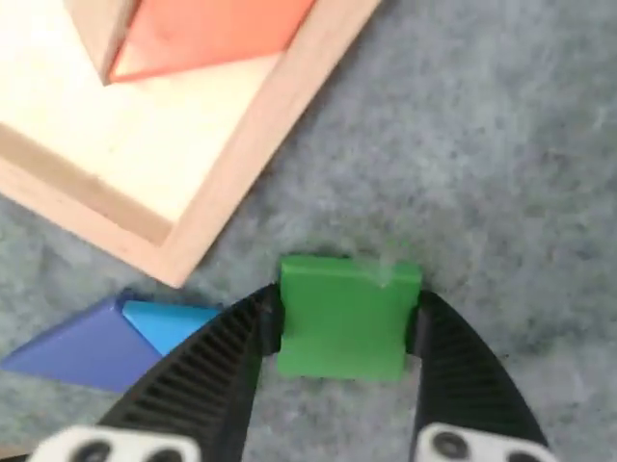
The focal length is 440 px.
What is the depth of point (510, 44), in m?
0.089
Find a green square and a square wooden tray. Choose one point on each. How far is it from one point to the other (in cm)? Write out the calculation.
Green square: at (345, 317), depth: about 11.4 cm
Square wooden tray: at (148, 190), depth: about 10.6 cm
Offset in the image plane: about 5.8 cm
Depth offset = 11.4 - 10.6 = 0.8 cm
Distance = sqrt(offset in the image plane^2 + depth offset^2) = sqrt(5.8^2 + 0.8^2) = 5.9 cm
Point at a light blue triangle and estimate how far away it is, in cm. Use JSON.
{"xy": [166, 324], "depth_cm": 11.9}
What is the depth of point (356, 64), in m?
0.092
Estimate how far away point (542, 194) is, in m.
0.104
